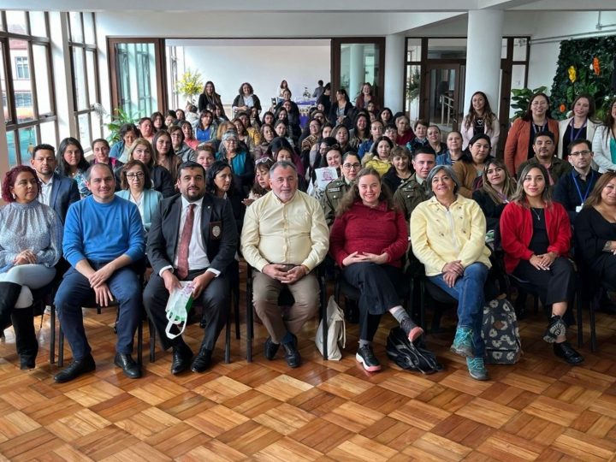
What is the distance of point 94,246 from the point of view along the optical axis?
11.8 ft

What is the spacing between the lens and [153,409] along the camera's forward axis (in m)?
3.04

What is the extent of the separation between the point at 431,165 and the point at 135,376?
259 centimetres

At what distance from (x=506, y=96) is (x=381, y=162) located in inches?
384

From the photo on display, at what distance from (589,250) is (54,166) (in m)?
3.62

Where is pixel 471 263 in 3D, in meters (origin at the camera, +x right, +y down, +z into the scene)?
(0.96, 0.19, 3.50)

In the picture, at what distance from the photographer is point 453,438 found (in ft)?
9.05

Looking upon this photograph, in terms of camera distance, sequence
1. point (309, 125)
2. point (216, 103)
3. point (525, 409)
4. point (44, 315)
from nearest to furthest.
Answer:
point (525, 409), point (44, 315), point (309, 125), point (216, 103)

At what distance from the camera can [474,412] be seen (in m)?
2.98

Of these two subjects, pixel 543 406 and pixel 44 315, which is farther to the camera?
pixel 44 315

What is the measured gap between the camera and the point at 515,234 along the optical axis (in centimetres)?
377

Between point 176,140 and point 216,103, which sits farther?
point 216,103

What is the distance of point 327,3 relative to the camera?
26.3 ft

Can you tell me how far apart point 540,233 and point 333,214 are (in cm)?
145

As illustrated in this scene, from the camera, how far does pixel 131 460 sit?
8.56ft

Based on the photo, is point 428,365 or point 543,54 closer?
point 428,365

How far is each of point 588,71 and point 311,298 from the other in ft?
31.7

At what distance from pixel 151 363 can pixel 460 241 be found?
79.0 inches

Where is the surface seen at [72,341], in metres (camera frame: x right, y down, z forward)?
(-1.34, 0.63, 3.39)

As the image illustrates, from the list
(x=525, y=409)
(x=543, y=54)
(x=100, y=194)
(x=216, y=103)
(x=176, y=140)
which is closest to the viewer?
(x=525, y=409)

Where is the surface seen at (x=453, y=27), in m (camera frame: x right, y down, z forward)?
(3.36, -4.67, 13.76)

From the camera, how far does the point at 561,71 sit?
12016 millimetres

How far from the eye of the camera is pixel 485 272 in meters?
3.46
